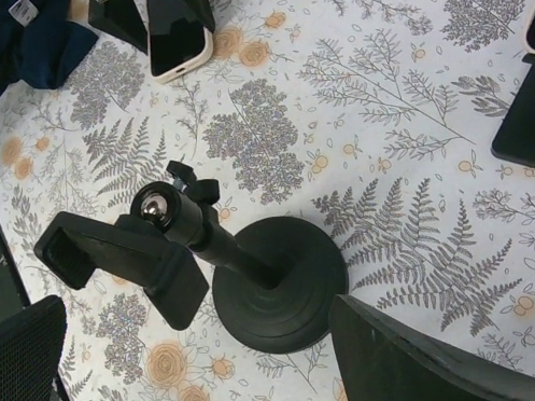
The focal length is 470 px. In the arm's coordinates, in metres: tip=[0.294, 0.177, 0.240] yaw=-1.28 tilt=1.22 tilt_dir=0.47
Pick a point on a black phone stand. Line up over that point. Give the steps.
Black phone stand: pixel (115, 17)
Where the gripper would land: (341, 357)
Offset right in the image ≈ -0.180 m
Offset up in the image ≈ 0.337 m
Image right, in the arm's axes = (cos(yaw), sin(yaw)) = (cos(-1.28), sin(-1.28)) = (0.287, -0.958)
Image up, in the arm's axes = (-sin(yaw), cos(yaw)) = (0.958, 0.287)
Move = offset right × image right + offset up × image up = -0.180 × (0.287, -0.958) + 0.337 × (0.958, 0.287) = (0.271, 0.269) m
Target = tip + move = (0.294, 0.177) + (0.271, 0.269) = (0.565, 0.446) m
Distance to move = √(0.271² + 0.269²) = 0.382 m
Lined up to begin with (within 0.02 m)? 0.382 ≥ 0.02, so no
